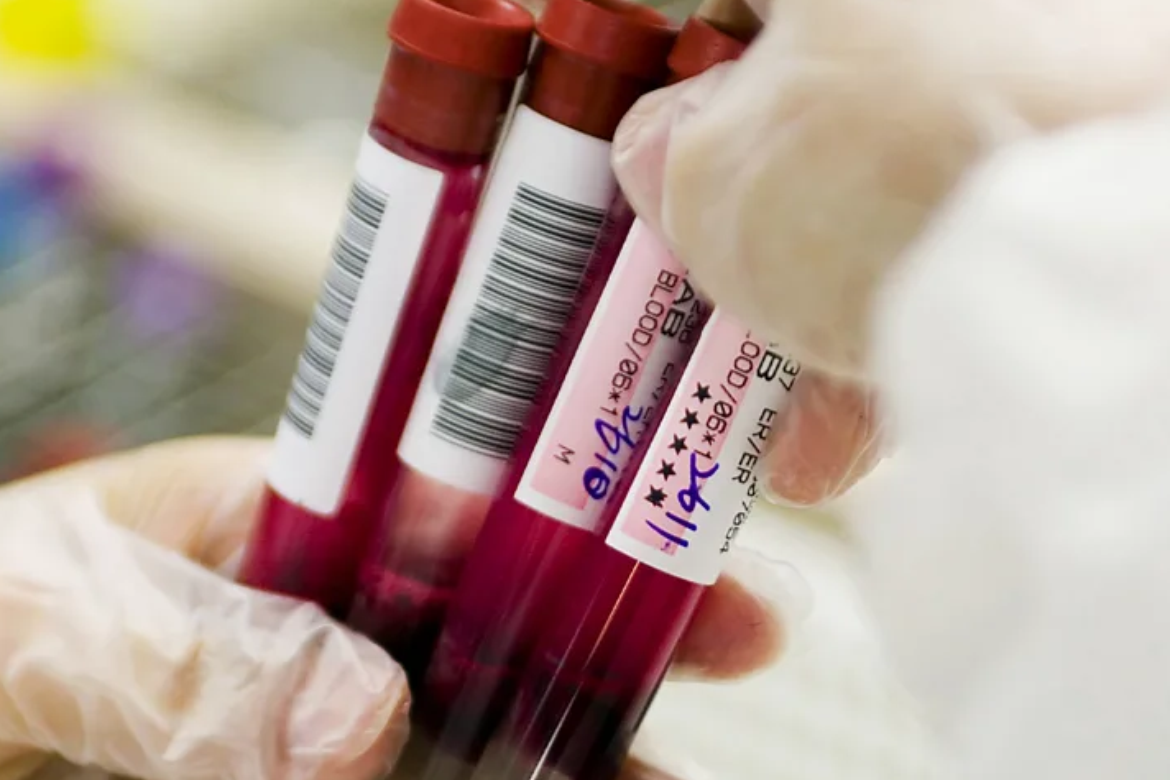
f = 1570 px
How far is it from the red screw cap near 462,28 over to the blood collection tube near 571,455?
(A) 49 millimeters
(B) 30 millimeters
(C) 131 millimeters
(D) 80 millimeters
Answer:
(A) 49 millimeters
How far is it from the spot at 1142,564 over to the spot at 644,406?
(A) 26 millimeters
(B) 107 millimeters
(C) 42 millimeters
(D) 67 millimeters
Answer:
(D) 67 millimeters
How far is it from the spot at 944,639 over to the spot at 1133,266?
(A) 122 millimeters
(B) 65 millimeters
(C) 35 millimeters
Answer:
(C) 35 millimeters
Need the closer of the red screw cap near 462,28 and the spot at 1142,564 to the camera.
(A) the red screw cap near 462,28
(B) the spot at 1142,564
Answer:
(B) the spot at 1142,564
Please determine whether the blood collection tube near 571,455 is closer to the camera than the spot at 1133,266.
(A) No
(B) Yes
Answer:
(A) No
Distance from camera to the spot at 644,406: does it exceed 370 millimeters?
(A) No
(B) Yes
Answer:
(A) No
